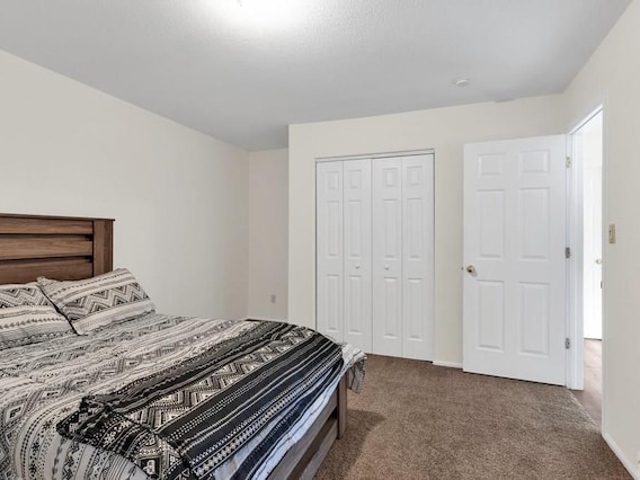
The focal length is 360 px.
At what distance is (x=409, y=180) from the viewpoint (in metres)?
3.57

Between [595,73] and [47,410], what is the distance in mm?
3357

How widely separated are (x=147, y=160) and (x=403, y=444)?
127 inches

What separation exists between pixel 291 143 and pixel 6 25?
2408 mm

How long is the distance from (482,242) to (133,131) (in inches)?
130

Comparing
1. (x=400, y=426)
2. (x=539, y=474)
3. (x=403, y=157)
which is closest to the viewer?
(x=539, y=474)

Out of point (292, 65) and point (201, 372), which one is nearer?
point (201, 372)

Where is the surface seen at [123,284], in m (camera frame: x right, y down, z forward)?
(-1.43, 0.32, 2.62)

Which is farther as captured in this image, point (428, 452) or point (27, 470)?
point (428, 452)

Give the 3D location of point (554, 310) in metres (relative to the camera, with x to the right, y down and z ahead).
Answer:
(1.90, 0.57, 2.90)

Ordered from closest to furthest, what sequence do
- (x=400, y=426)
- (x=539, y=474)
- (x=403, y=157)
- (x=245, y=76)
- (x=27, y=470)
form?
(x=27, y=470)
(x=539, y=474)
(x=400, y=426)
(x=245, y=76)
(x=403, y=157)

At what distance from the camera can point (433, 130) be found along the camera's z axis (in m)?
3.44

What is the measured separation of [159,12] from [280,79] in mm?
1005

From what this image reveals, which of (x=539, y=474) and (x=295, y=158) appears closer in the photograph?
(x=539, y=474)

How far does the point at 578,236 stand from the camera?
286 cm

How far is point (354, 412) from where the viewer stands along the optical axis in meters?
2.45

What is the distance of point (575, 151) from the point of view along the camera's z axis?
9.32 ft

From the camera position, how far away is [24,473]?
1.18 m

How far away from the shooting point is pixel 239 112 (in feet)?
11.5

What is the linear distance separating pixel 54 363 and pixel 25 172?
159 cm

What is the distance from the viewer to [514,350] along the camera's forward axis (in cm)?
303

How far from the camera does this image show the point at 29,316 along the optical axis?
201 cm

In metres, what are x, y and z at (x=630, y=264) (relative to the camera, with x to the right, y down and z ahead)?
(1.59, 0.12, 1.84)
